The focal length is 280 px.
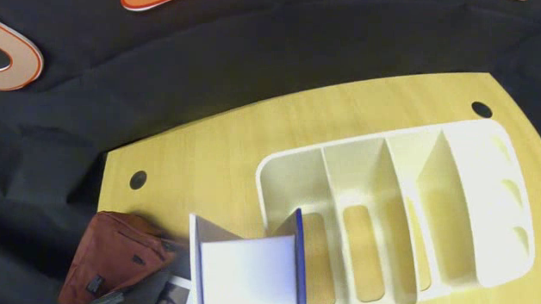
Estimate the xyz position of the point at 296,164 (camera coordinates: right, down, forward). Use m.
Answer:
(0.034, 0.018, 0.354)

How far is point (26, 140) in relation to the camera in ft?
1.687

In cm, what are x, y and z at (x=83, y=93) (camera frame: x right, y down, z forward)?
(-35.4, -15.6, 44.3)

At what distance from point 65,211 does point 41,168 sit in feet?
0.502

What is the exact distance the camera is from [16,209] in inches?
19.16

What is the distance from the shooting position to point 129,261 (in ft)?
1.272

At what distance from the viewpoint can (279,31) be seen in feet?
1.314

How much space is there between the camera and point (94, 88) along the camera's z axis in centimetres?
43.7

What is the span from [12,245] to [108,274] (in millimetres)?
390

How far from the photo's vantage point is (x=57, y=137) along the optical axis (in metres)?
0.557

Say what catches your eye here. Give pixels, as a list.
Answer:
- white bookshelf (407, 218)

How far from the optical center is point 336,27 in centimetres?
39.4

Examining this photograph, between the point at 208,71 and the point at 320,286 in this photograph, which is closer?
the point at 320,286

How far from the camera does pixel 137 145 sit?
0.686 meters

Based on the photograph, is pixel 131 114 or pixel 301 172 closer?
pixel 301 172

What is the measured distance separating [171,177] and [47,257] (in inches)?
18.29

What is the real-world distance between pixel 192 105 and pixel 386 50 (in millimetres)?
409

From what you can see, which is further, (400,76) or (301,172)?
(400,76)
